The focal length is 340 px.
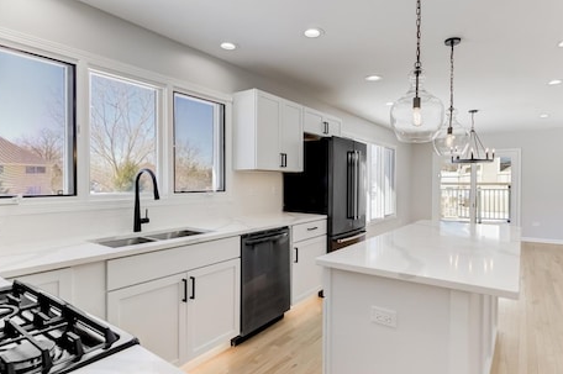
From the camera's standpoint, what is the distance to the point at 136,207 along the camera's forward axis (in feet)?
8.72

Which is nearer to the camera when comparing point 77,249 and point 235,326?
point 77,249

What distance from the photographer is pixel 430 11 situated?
7.51 feet

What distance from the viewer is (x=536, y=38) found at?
2.61m

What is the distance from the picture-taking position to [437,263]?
62.6 inches

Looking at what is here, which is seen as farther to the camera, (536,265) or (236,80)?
(536,265)

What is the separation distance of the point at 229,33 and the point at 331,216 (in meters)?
2.04

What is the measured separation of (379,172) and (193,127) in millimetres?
4492

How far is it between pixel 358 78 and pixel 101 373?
3.74 m

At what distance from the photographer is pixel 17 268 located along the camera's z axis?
161 centimetres

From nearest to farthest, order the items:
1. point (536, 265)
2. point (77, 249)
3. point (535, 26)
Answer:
1. point (77, 249)
2. point (535, 26)
3. point (536, 265)

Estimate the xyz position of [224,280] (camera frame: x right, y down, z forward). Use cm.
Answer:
(-41, 70, 263)

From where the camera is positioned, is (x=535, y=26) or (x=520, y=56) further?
(x=520, y=56)

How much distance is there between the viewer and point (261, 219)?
137 inches

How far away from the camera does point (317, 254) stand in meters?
3.65

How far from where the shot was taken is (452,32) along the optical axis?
2.60 m

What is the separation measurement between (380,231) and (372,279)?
519 cm

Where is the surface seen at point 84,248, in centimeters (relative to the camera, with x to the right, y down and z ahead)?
(-108, 34, 205)

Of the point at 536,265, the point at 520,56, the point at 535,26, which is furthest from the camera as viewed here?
the point at 536,265

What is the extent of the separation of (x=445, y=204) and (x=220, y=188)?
654cm

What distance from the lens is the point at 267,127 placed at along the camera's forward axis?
342cm

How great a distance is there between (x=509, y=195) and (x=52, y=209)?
320 inches

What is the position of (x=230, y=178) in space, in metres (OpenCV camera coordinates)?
(-0.49, -0.09, 3.50)
